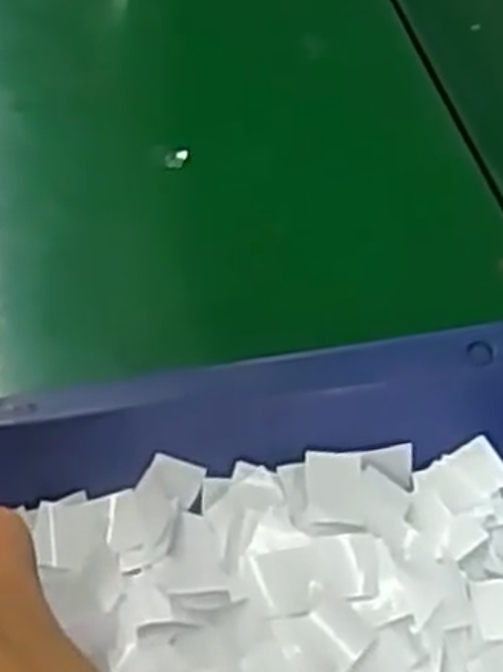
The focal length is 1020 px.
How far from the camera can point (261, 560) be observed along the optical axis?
0.273 meters

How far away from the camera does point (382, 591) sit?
0.882ft

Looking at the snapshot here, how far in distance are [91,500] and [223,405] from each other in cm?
4.3

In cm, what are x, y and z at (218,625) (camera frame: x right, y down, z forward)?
(-0.8, 6.9, 26.3)

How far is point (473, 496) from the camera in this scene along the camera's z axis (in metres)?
0.290

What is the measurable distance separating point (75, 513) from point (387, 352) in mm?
94

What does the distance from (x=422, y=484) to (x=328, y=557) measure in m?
0.039

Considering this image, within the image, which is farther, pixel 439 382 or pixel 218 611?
pixel 439 382

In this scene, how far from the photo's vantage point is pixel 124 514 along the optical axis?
0.279m

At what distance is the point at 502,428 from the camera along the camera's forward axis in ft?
0.978

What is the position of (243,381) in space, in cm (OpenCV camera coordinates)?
(-0.2, 1.1, 28.1)

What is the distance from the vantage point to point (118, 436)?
275 millimetres

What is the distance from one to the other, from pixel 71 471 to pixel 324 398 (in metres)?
0.070

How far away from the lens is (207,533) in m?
0.280

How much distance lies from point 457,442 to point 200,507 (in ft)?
0.245

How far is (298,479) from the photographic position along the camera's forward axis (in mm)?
282

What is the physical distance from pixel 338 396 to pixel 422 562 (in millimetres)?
47

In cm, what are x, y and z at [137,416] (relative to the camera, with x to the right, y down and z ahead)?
(-3.0, 2.0, 27.4)

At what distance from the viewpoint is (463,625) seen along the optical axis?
27.0cm
